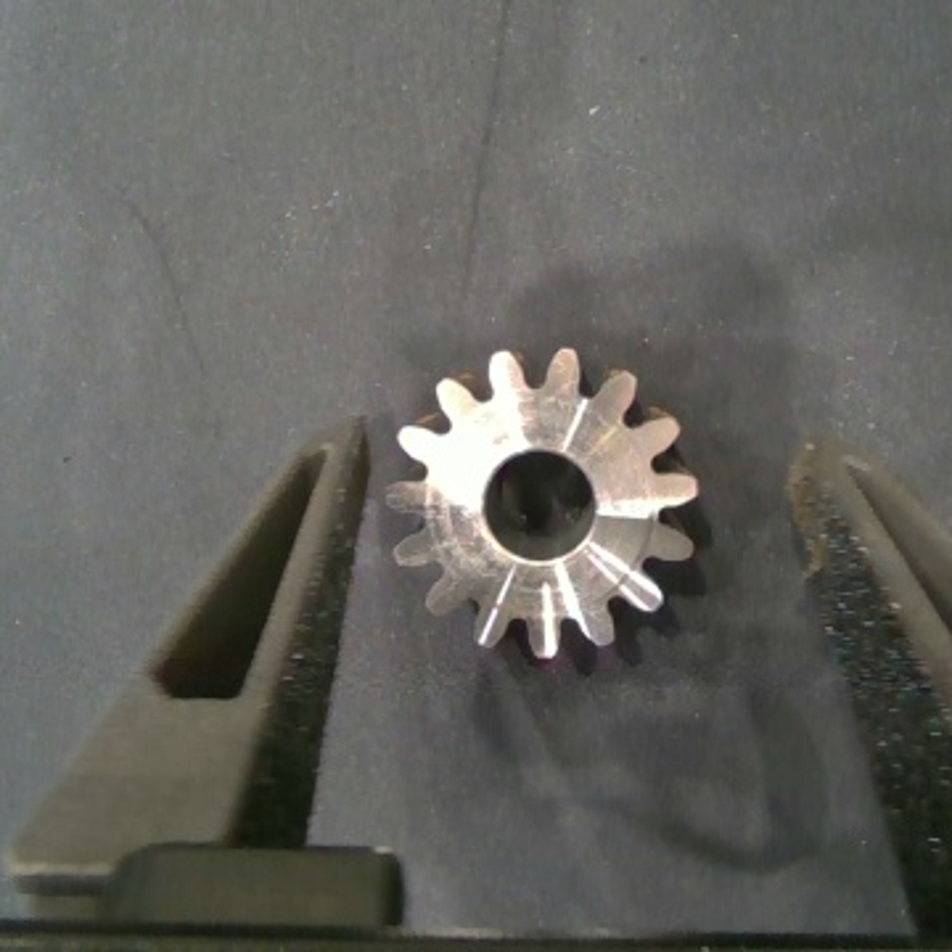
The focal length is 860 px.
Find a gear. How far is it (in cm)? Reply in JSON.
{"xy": [540, 501], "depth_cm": 13.1}
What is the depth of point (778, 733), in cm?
14.4
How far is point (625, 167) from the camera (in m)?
0.133
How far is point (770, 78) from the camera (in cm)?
13.0
